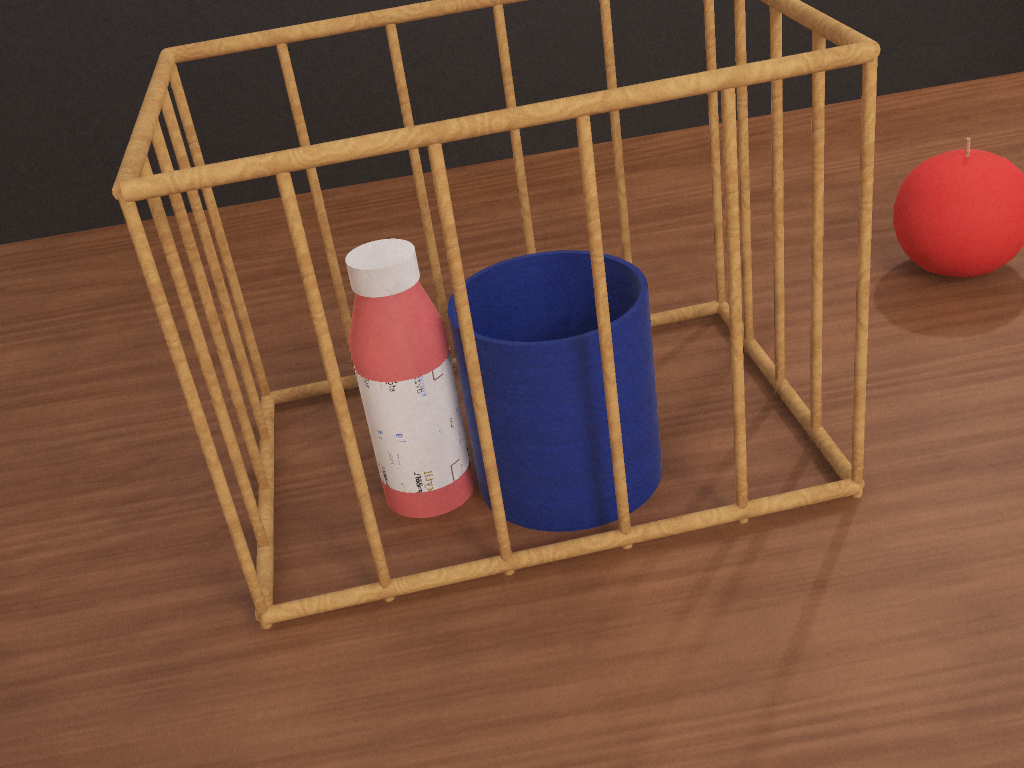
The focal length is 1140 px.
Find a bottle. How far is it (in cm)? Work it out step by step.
Location: (407, 382)
Endpoints: (378, 240), (433, 516)
Span in pixels = √((433 − 378)² + (516 − 240)²) = 281 px
Actual span ≈ 13.2 cm
Distance = focal length × actual span ÷ span in pixels = 1140 × 13.2 ÷ 281 = 53.6 cm
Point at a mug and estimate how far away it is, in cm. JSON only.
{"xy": [561, 387], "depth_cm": 47.3}
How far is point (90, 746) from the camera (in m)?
0.44
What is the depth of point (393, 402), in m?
0.50
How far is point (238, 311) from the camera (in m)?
0.61
